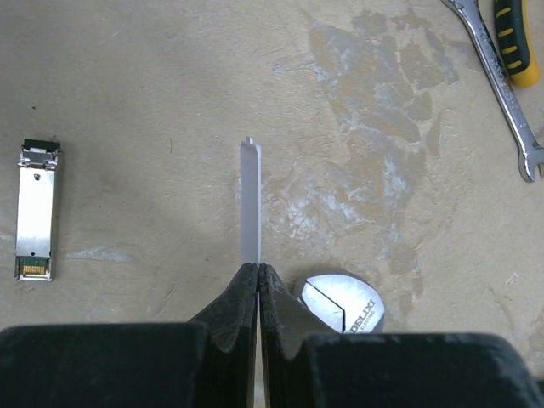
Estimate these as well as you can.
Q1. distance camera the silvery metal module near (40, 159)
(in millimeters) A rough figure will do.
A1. 146 mm

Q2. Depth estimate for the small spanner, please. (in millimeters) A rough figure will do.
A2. 220 mm

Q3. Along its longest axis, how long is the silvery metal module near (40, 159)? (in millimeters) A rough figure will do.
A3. 58 mm

